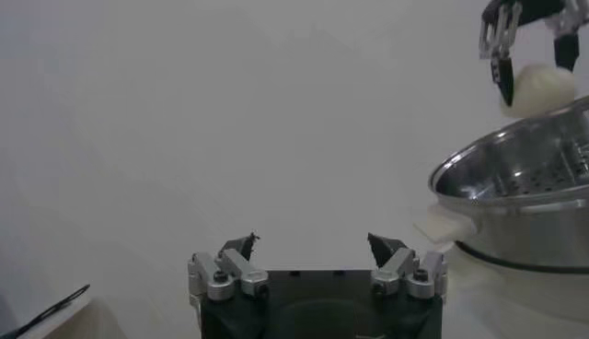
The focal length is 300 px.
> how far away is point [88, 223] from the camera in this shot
642 millimetres.
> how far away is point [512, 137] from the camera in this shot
433 millimetres.
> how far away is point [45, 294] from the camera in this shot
660 millimetres.
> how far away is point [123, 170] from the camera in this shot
631 millimetres.
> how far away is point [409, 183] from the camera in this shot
641 millimetres.
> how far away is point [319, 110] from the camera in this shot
622 millimetres.
